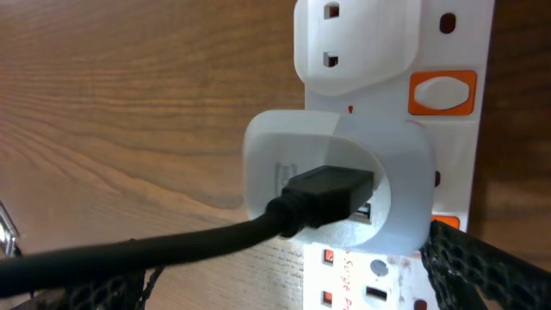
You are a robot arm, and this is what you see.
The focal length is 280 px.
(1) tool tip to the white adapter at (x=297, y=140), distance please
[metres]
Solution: 0.040
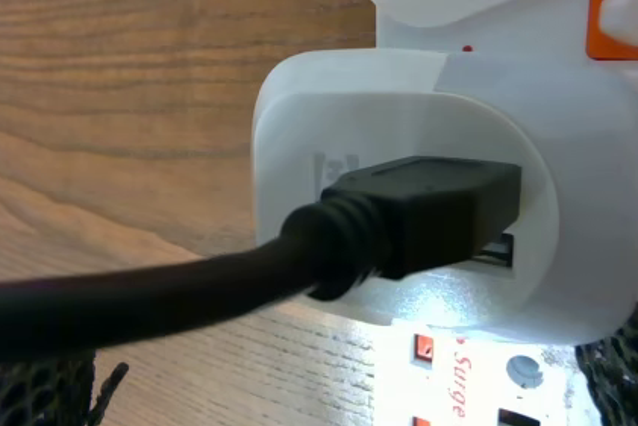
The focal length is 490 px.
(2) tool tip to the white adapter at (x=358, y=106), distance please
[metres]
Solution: 0.049
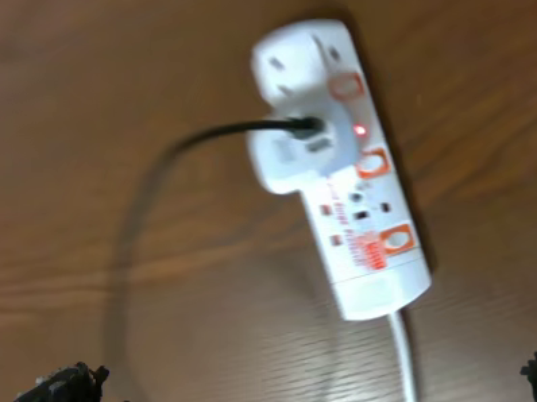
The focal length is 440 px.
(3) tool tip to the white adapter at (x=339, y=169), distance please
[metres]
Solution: 0.195
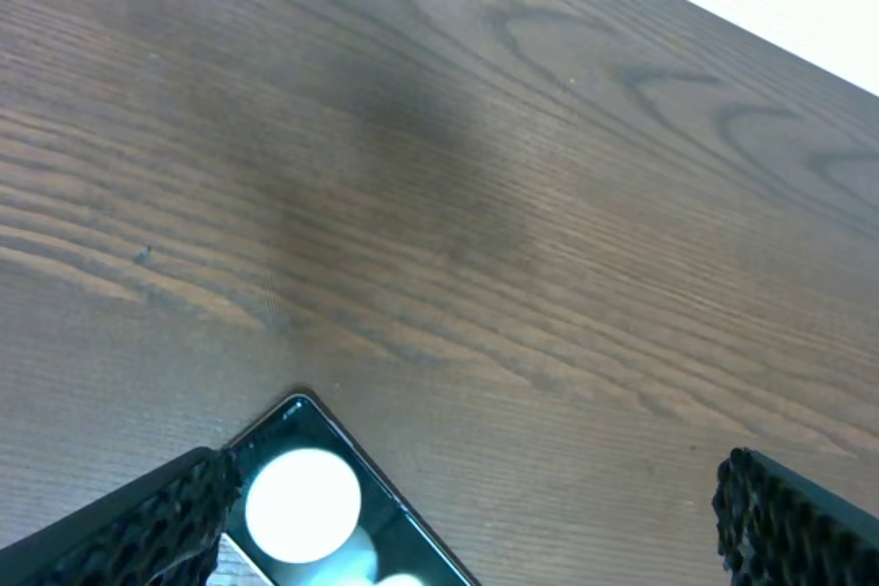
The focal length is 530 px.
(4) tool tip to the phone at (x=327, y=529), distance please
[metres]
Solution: 0.209
